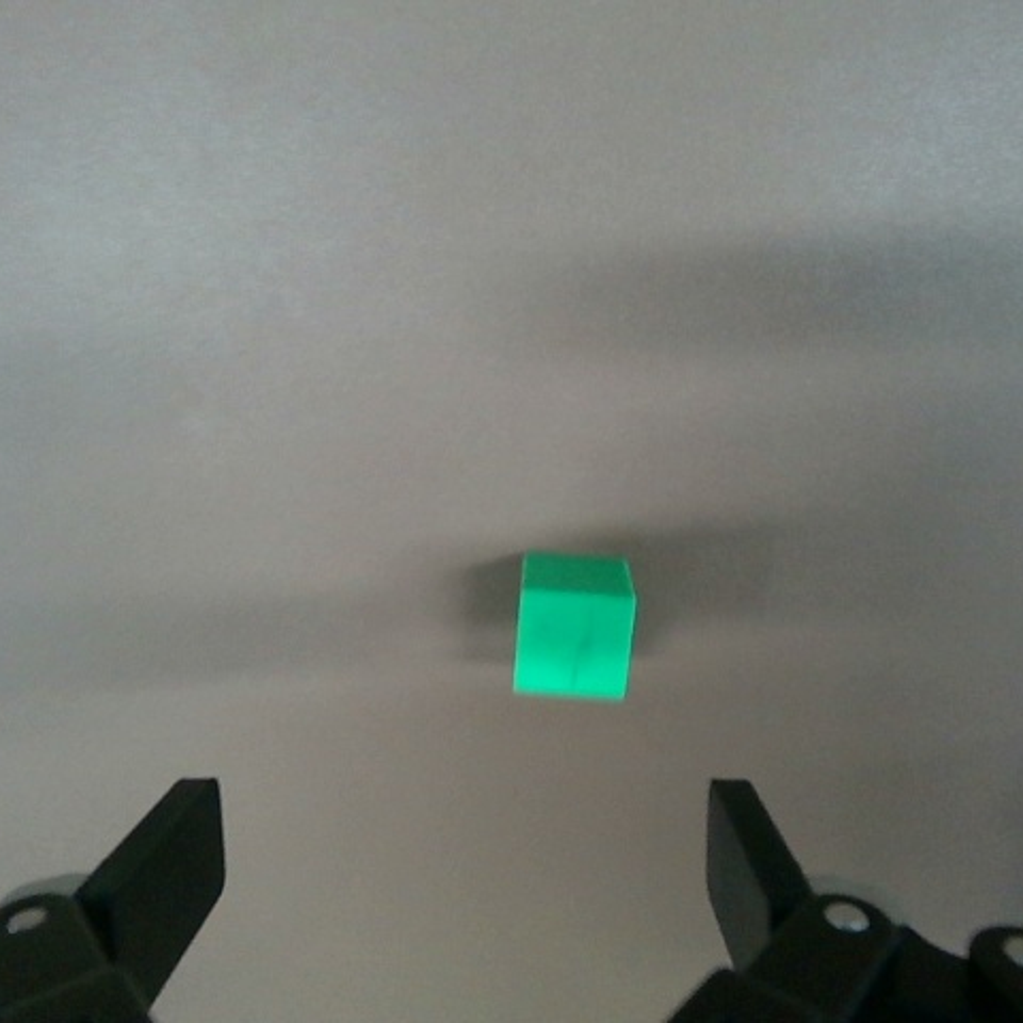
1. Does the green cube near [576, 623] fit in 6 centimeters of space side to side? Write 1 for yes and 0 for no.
1
